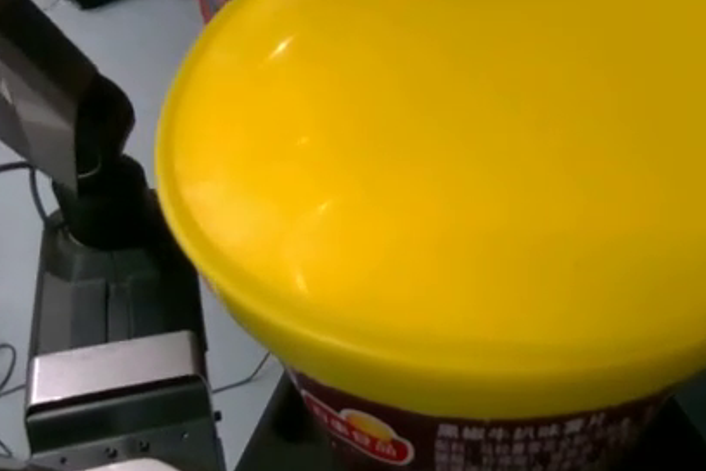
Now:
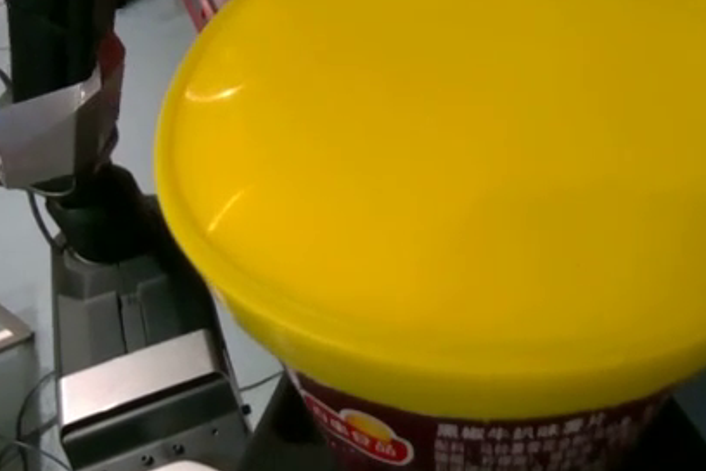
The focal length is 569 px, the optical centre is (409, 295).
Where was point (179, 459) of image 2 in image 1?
[143, 456]
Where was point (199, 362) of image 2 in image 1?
[179, 363]
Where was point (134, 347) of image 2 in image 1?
[115, 337]
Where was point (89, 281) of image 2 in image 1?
[79, 264]
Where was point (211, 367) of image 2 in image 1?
[191, 369]
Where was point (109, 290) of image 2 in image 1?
[99, 276]
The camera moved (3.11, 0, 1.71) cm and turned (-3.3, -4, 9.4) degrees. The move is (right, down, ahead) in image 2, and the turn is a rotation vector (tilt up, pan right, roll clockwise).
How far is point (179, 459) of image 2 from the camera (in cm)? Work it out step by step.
Same point in image 1: (143, 456)
Lens distortion: small
Without the rotation = (143, 456) rotated by (3.3, 4, -9.4) degrees = (219, 453)
Shift in x = 219 - 179 = 40 px
Pixels from centre = 219 - 409 = -190 px
Depth = (focal length * move right - pixels from centre * move ahead) / shift = (569 * 3.11 - (-190) * 1.71) / 40 = (1769.59 - (-324.9)) / 40 = 2094.49 / 40 = 52.4 cm
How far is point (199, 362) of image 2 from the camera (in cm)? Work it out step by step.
Same point in image 1: (179, 363)
Lens distortion: small
Without the rotation = (179, 363) rotated by (3.3, 4, -9.4) degrees = (236, 361)
Shift in x = 236 - 199 = 37 px
Pixels from centre = 236 - 409 = -173 px
Depth = (focal length * move right - pixels from centre * move ahead) / shift = (569 * 3.11 - (-173) * 1.71) / 37 = (1769.59 - (-295.83)) / 37 = 2065.42 / 37 = 55.8 cm
